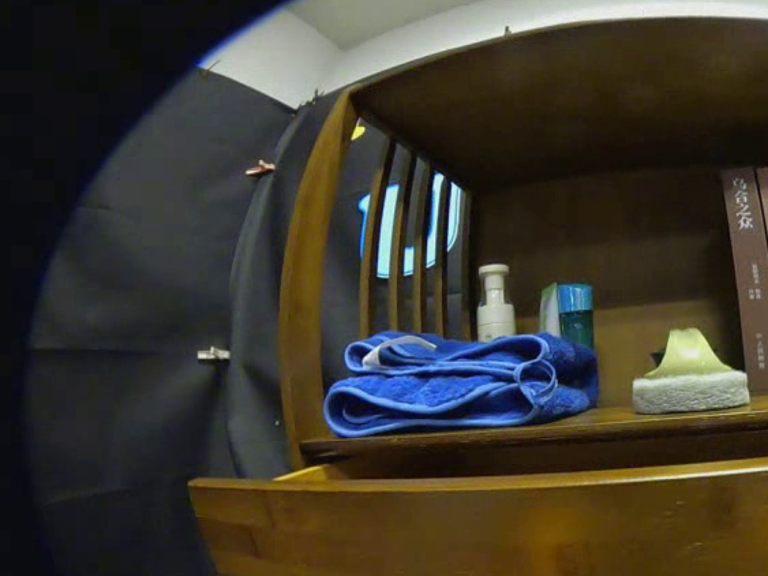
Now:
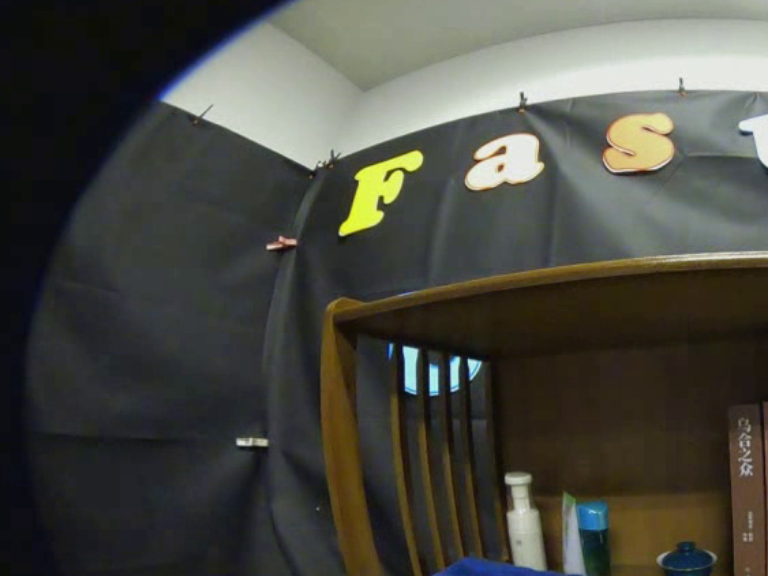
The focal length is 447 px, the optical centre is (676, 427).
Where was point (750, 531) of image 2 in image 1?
[757, 287]
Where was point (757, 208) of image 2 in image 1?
hidden
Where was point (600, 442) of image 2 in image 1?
[582, 257]
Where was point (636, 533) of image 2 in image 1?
[623, 343]
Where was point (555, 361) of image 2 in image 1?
[537, 187]
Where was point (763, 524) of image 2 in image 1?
out of view
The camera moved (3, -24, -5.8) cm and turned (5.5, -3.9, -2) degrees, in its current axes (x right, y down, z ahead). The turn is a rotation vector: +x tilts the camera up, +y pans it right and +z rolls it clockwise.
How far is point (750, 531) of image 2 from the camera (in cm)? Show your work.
In image 1: (757, 287)
Lens distortion: too large to triangulate
Depth ≈ 47.6 cm
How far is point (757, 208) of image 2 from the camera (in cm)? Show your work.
In image 1: hidden, so can't triangulate
Depth ≈ 99.9 cm
